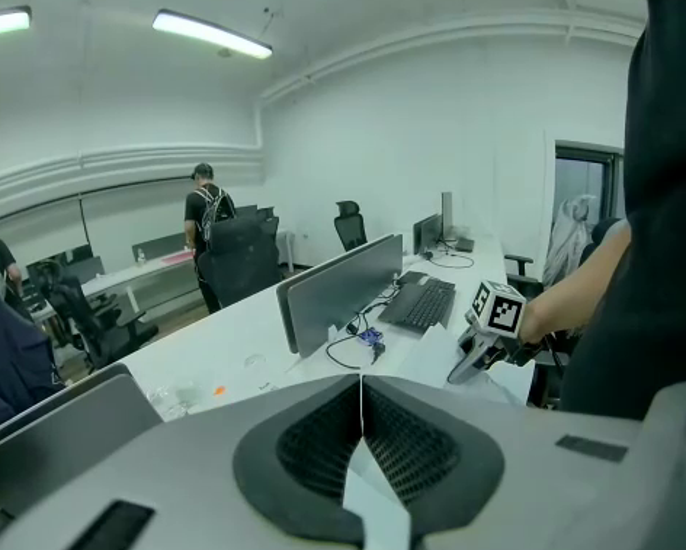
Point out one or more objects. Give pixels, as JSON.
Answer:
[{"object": "white slip", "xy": [384, 525]}]

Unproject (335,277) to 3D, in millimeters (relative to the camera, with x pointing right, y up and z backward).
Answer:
(-26, -7, -718)

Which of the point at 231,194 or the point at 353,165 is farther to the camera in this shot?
the point at 231,194

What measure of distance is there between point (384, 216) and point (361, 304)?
80.28 inches

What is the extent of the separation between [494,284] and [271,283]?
1336 mm

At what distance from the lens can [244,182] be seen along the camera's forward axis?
353.8 cm

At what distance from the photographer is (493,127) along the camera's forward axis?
1.665 metres

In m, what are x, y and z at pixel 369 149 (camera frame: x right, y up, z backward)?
(0.322, 1.591, -2.520)

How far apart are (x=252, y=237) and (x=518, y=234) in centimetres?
242.3

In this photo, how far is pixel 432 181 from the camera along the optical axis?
2.215 metres

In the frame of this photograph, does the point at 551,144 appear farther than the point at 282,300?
Yes

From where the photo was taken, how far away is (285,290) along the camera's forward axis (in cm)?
59.3

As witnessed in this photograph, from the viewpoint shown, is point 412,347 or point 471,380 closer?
point 471,380

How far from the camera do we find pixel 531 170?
62.53 inches

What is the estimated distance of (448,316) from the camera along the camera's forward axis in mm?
799

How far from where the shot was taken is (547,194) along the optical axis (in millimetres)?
1555

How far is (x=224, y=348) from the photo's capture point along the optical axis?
2.459 ft

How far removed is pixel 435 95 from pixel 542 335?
8.829 feet
